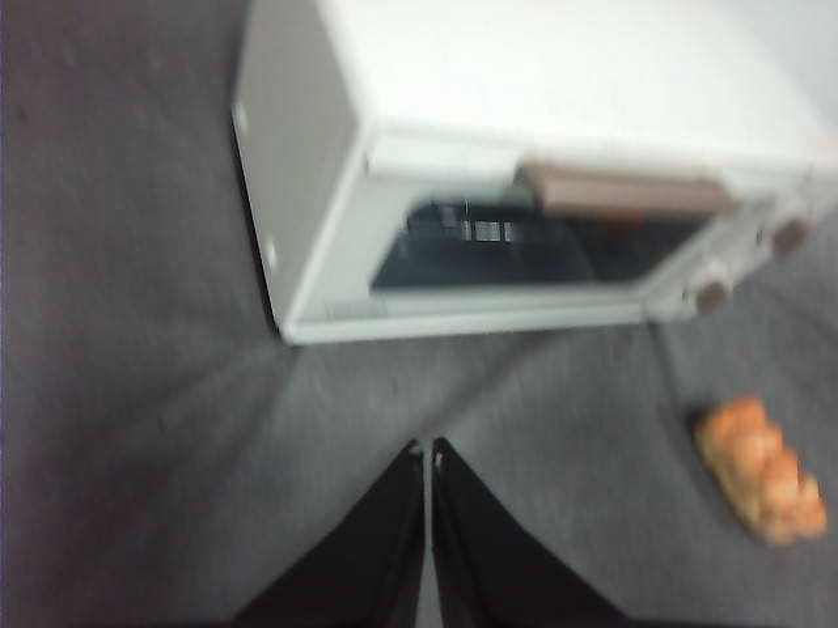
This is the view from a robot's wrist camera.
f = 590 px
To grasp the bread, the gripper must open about 58 millimeters.
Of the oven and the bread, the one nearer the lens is the oven.
